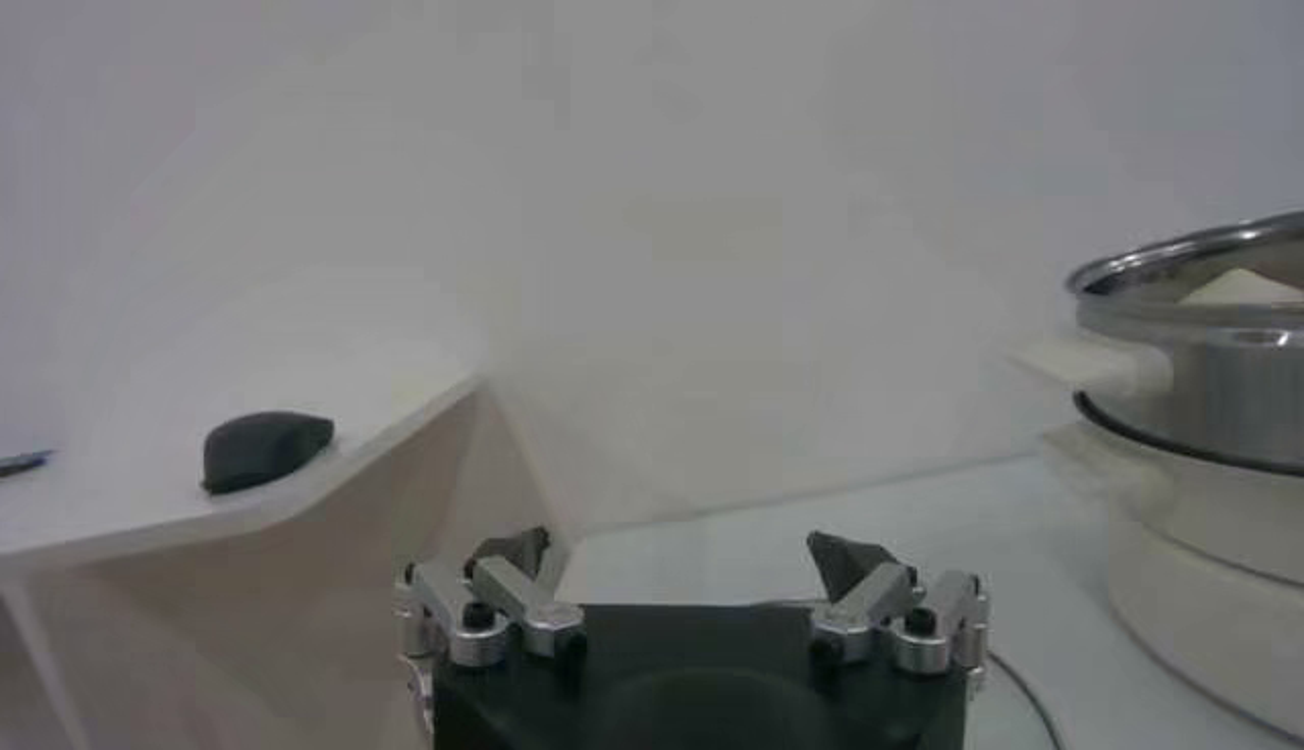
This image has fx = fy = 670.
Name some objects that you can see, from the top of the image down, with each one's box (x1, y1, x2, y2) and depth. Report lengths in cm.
- white electric steamer pot: [1019, 212, 1304, 738]; 31.0 cm
- black computer mouse: [202, 412, 334, 495]; 43.9 cm

